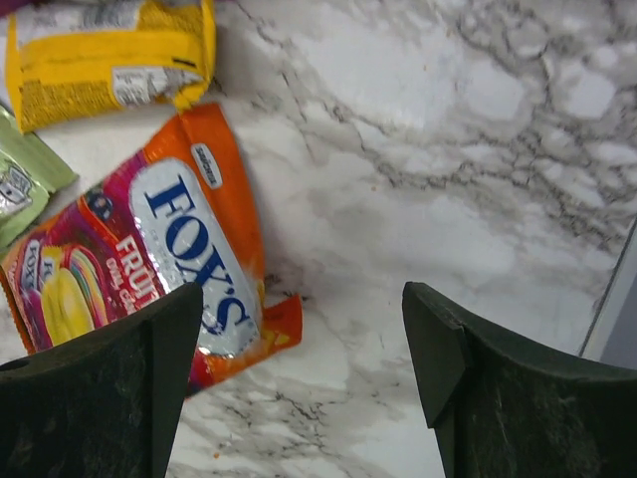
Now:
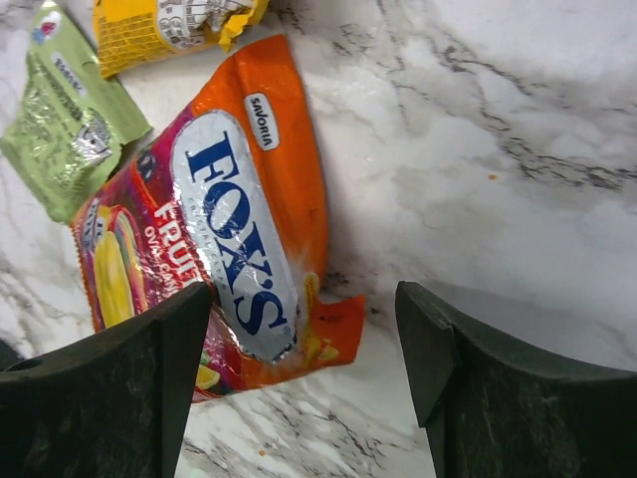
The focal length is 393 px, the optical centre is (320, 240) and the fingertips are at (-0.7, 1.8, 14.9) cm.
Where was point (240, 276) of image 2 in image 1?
[204, 288]
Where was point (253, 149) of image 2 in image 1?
[204, 188]
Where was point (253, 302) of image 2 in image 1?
[218, 307]
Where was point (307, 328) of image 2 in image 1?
[262, 322]
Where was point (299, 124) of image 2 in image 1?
[233, 166]
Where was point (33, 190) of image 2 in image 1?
out of view
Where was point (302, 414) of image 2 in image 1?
[252, 404]
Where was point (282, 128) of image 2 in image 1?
[223, 171]
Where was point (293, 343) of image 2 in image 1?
[254, 335]
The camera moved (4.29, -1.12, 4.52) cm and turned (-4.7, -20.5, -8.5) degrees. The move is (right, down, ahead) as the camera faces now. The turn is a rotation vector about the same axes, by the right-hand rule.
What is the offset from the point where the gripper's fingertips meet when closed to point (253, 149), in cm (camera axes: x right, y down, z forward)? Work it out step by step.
Match in image 1: (204, 188)
Lens distortion: small
With the camera's turn undone = (204, 188) rotated by (4.7, 20.5, 8.5) degrees = (358, 151)
Disparity in x = 358 − 253 = 105 px
Pixels from centre = 358 − 320 = 38 px
Depth = (focal length × move right − pixels from centre × move ahead) / disparity = (393 × 4.29 − 38 × 4.52) / 105 = (1685.97 − 171.76) / 105 = 1514.21 / 105 = 14.4 cm
Right of the camera = (x − centre x) × depth / focal length = (253 − 320) × 14.4 / 393 = -2.5 cm
Down from the camera = (y − centre y) × depth / focal length = (149 − 240) × 14.4 / 393 = -3.3 cm
From the fingertips = (right, down, depth) − fingertips = (-2.5, -3.3, 14.4) − (-0.7, 1.8, 14.9) = (-1.8, -5.1, -0.5) cm
Between the fingers? no
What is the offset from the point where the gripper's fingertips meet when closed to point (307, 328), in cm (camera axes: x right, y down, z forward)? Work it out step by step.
Match in image 1: (262, 322)
Lens distortion: small
With the camera's turn undone = (262, 322) rotated by (4.7, 20.5, 8.5) degrees = (394, 290)
Disparity in x = 394 − 307 = 87 px
Pixels from centre = 394 − 320 = 74 px
Depth = (focal length × move right − pixels from centre × move ahead) / disparity = (393 × 4.29 − 74 × 4.52) / 87 = (1685.97 − 334.48) / 87 = 1351.49 / 87 = 15.5 cm
Right of the camera = (x − centre x) × depth / focal length = (307 − 320) × 15.5 / 393 = -0.5 cm
Down from the camera = (y − centre y) × depth / focal length = (328 − 240) × 15.5 / 393 = 3.5 cm
From the fingertips = (right, down, depth) − fingertips = (-0.5, 3.5, 15.5) − (-0.7, 1.8, 14.9) = (0.2, 1.7, 0.6) cm
Between the fingers? maybe
